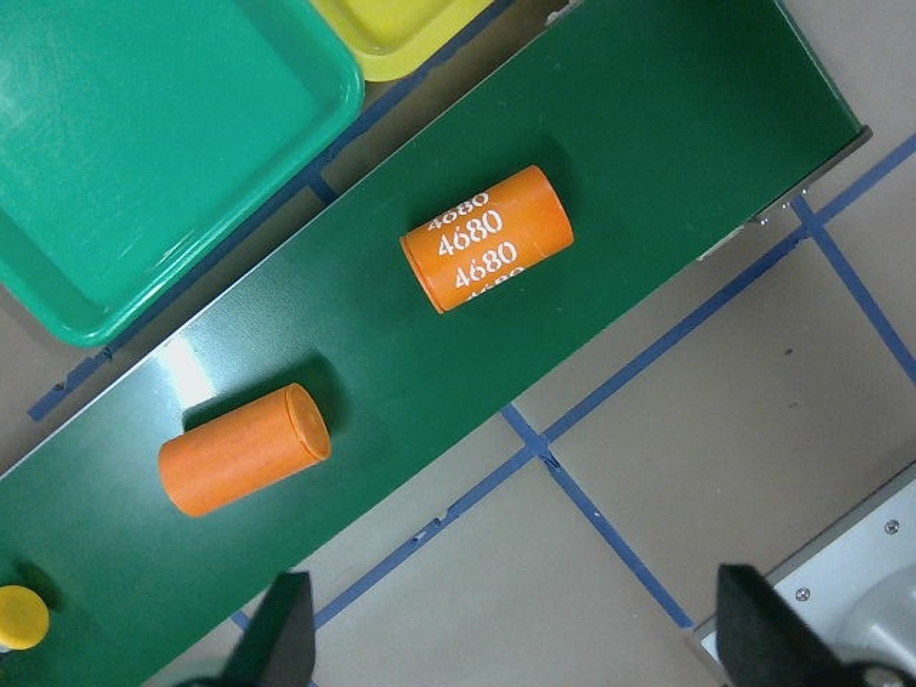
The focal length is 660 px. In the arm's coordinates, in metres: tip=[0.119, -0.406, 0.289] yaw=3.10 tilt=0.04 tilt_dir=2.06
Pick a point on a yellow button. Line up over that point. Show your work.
Yellow button: at (23, 611)
Spot straight below the gripper: (474, 395)
Error right in the image ≈ -0.265 m
Error up in the image ≈ -0.121 m
Image right, in the arm's axes = (cos(yaw), sin(yaw)) = (cos(3.10), sin(3.10)) = (-0.999, 0.042)
Image up, in the arm's axes = (-sin(yaw), cos(yaw)) = (-0.042, -0.999)
Move = error right · image right + error up · image up = -0.265 · (-0.999, 0.042) + (-0.121) · (-0.042, -0.999) = (0.270, 0.110) m
New position = tip + move = (0.119, -0.406) + (0.270, 0.110) = (0.389, -0.296) m
Distance to move = √(0.270² + 0.110²) = 0.292 m
Already lined up (within 0.02 m)? 0.292 ≥ 0.02, so no
